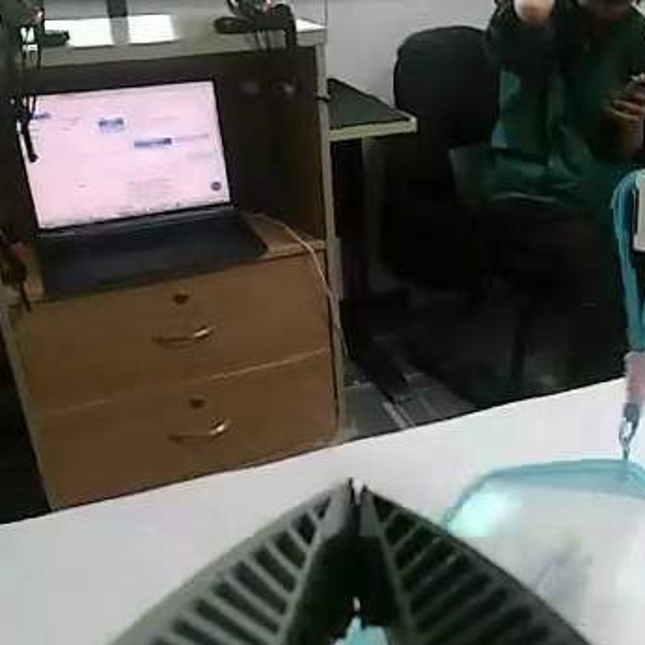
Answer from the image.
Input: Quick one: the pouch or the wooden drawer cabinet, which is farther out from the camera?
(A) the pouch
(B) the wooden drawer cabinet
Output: (B) the wooden drawer cabinet
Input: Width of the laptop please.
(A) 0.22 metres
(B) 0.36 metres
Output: (B) 0.36 metres
